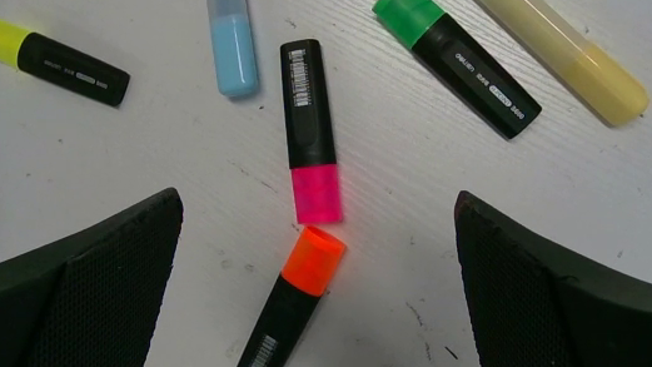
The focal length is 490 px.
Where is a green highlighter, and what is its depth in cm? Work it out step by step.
Pixel: (418, 23)
Endpoints: (438, 77), (474, 40)
Apparent size = sqrt((474 - 438)^2 + (77 - 40)^2) = 52 px
True size: about 2.7 cm
Depth = focal length * true size / apparent size = 490 * 2.7 / 52 = 25.4 cm
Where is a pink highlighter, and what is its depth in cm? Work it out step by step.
Pixel: (307, 113)
Endpoints: (297, 41), (320, 223)
Apparent size = sqrt((320 - 297)^2 + (223 - 41)^2) = 183 px
True size: about 10.4 cm
Depth = focal length * true size / apparent size = 490 * 10.4 / 183 = 27.8 cm
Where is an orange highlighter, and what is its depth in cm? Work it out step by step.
Pixel: (313, 263)
Endpoints: (267, 301), (307, 322)
Apparent size = sqrt((307 - 267)^2 + (322 - 301)^2) = 45 px
True size: about 2.6 cm
Depth = focal length * true size / apparent size = 490 * 2.6 / 45 = 28.3 cm
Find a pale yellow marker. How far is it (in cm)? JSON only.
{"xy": [575, 58], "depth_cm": 24.6}
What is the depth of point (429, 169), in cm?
27.8
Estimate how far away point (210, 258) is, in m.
0.31
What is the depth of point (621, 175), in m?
0.26
